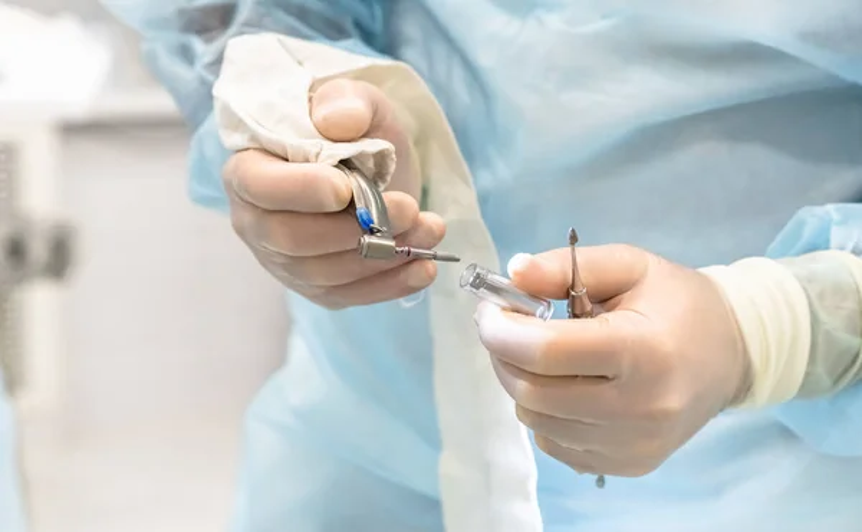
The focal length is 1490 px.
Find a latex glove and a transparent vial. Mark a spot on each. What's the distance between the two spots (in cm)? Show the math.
Latex glove: at (618, 358), depth ≈ 60.1 cm
Transparent vial: at (503, 292), depth ≈ 61.2 cm
Offset in the image plane ≈ 5.3 cm
Depth offset = 61.2 − 60.1 = 1.1 cm
Total distance = √(offset in the image plane² + depth offset²) = √(5.3² + 1.1²) = 5.4 cm
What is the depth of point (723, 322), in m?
0.642
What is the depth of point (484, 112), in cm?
78.1
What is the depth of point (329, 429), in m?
0.851
